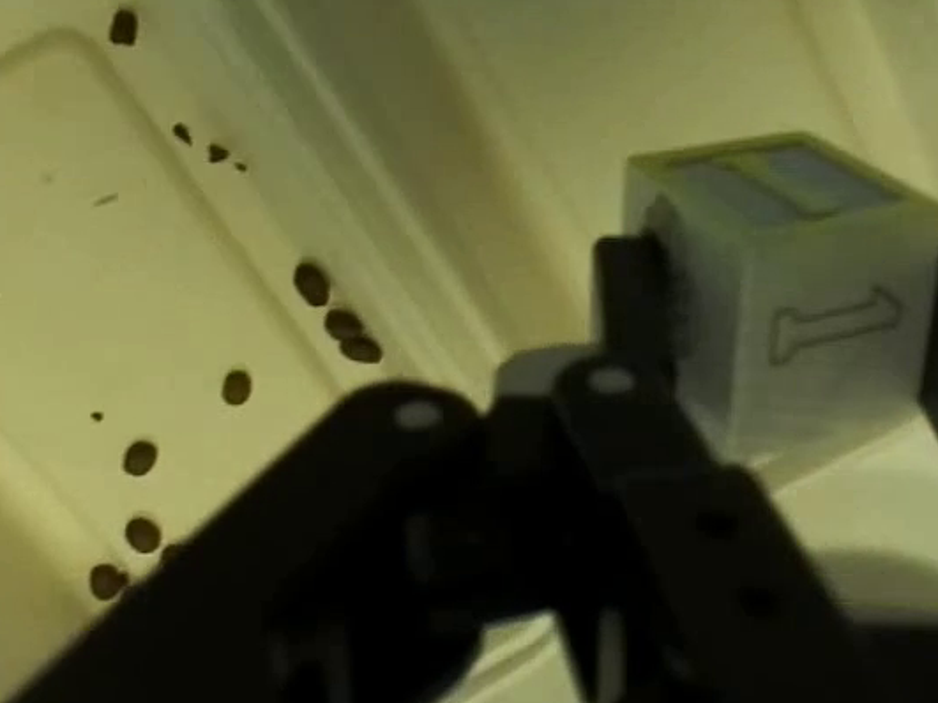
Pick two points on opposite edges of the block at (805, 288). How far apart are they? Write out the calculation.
Actual size ≈ 4.5 cm
Opposite edges: (759, 139), (856, 451)
Size in the image = √((856 - 759)² + (451 - 139)²) = 327 px
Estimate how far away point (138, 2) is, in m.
0.31
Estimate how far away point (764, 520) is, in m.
0.10
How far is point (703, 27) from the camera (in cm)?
32.8
